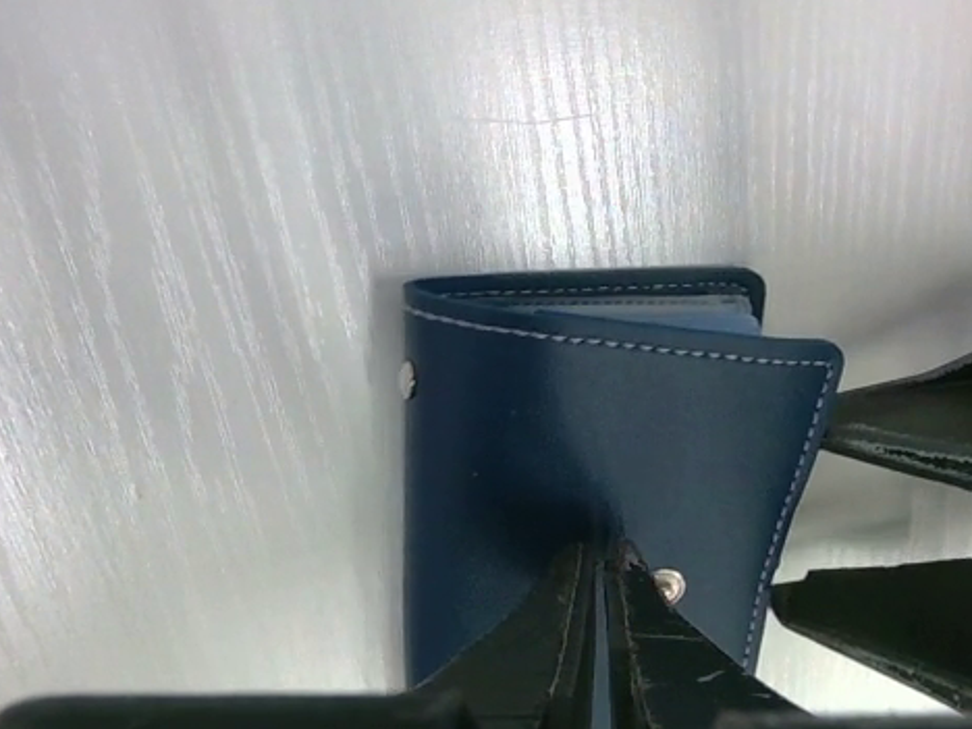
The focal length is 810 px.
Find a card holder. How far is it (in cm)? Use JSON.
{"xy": [590, 403], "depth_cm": 13.8}
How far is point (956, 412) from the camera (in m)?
0.16
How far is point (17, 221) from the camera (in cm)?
11.5
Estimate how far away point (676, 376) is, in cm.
14.0
